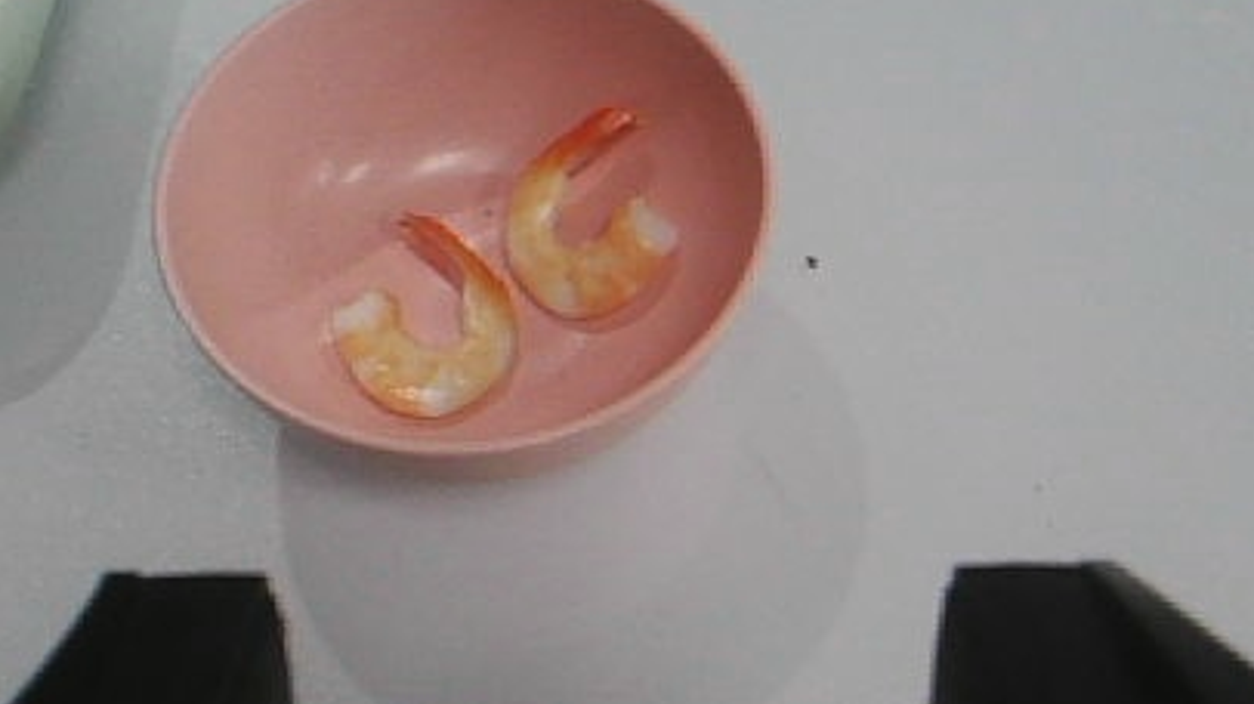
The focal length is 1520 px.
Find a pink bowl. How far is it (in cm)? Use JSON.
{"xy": [396, 91], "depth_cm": 37.6}
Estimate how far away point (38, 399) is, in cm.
37.1
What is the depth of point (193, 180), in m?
0.337
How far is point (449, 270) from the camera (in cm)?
37.4
